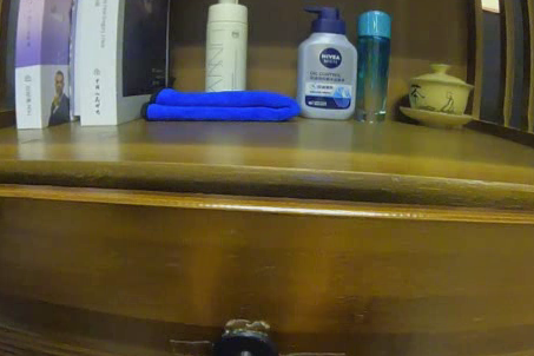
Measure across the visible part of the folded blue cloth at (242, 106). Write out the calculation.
Actual size ~ 13.3 cm
Opposite edges: (148, 105), (297, 107)
Size in the image = sqrt((297 - 148)**2 + (107 - 105)**2) = 149 px
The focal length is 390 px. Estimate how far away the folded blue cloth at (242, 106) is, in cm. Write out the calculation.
Distance = focal length * actual size / size in the image = 390 * 13.3 / 149 = 34.8 cm
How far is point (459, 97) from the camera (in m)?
0.370
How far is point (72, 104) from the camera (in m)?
0.332
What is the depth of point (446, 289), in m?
0.145
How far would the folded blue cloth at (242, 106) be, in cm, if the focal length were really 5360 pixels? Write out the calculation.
Distance = focal length * actual size / size in the image = 5360 * 13.3 / 149 = 478.4 cm
